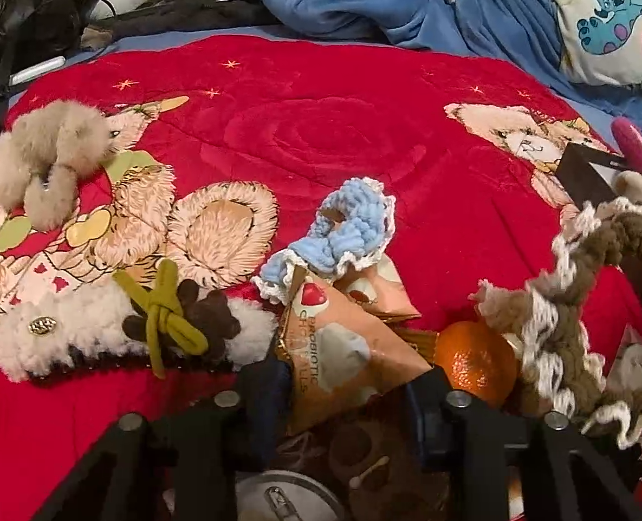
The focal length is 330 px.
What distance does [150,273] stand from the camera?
0.487 ft

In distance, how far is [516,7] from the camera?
49.0cm

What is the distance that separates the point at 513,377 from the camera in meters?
0.104

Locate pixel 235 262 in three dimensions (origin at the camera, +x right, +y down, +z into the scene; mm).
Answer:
(-42, 1, 160)

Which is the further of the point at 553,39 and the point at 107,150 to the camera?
the point at 553,39

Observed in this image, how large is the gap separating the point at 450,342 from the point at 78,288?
0.144 metres

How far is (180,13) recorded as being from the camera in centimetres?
55.1

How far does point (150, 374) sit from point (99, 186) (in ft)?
0.486

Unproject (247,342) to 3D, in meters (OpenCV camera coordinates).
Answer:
(-0.026, 0.029, 0.114)

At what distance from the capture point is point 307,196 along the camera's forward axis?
0.653 ft

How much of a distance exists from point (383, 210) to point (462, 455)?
0.086 metres

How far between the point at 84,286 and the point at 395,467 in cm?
12.5

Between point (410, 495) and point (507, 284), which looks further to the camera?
point (507, 284)

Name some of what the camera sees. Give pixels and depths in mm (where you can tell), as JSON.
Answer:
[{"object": "white fluffy hair clip", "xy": [118, 336], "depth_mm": 101}, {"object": "round pin badge", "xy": [285, 512], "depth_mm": 86}, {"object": "beige fur scrunchie", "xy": [47, 160]}, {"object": "blue crocheted scrunchie", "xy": [345, 230], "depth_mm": 118}, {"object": "small orange", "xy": [474, 360], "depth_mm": 107}, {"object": "orange snack packet", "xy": [339, 349], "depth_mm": 94}]

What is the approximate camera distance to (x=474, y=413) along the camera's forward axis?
0.233ft

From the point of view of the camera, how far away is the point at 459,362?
0.108 metres

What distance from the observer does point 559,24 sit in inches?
19.16

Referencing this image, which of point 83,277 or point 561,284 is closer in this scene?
point 561,284
